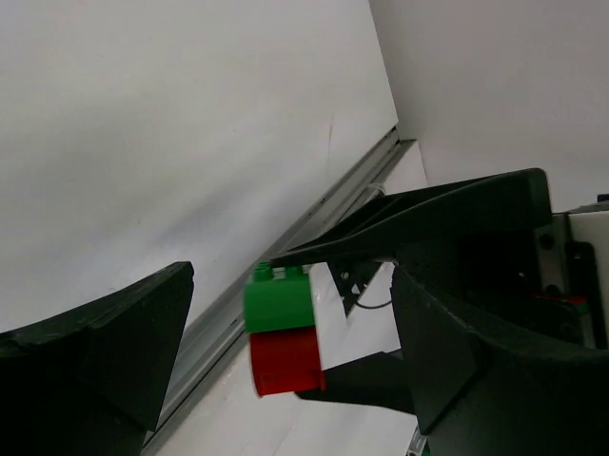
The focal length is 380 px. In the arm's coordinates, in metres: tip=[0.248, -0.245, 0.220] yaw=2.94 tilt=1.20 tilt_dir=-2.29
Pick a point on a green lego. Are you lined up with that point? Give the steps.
Green lego: pixel (278, 303)
Spot straight below the gripper: (79, 263)
Offset right in the picture ≈ 0.013 m
Offset up in the picture ≈ -0.015 m
Picture right, in the arm's axes = (cos(yaw), sin(yaw)) = (cos(2.94), sin(2.94)) = (-0.980, 0.200)
Picture up, in the arm's axes = (-sin(yaw), cos(yaw)) = (-0.200, -0.980)
Move = offset right × picture right + offset up × picture up = 0.013 × (-0.980, 0.200) + (-0.015) × (-0.200, -0.980) = (-0.010, 0.017) m
Target = tip + move = (0.248, -0.245) + (-0.010, 0.017) = (0.238, -0.228) m
Length of the move = √((-0.010)² + 0.017²) = 0.01972 m
Lined up (within 0.02 m)? 0.01972 < 0.02, so yes
